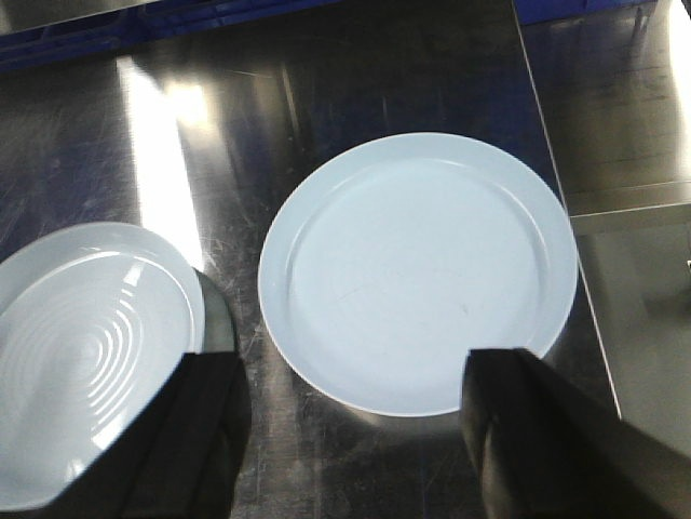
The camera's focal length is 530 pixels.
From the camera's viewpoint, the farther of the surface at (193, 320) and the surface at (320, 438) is the surface at (193, 320).
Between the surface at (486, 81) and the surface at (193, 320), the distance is 268mm.
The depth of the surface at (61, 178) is 445mm.
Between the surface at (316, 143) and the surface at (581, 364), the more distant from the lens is the surface at (316, 143).
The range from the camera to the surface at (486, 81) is 397mm.
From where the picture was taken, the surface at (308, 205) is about 359mm away.
